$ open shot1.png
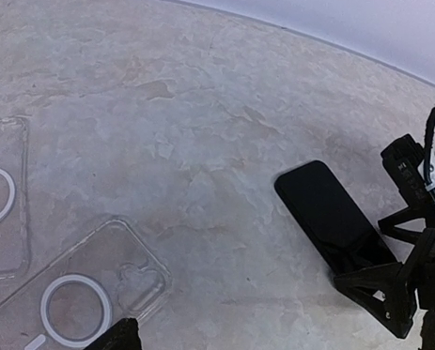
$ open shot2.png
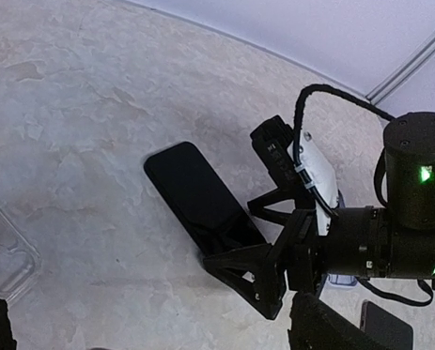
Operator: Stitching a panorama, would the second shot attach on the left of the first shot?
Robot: no
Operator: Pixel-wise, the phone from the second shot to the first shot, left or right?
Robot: right
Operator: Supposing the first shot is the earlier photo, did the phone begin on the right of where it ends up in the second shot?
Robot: yes
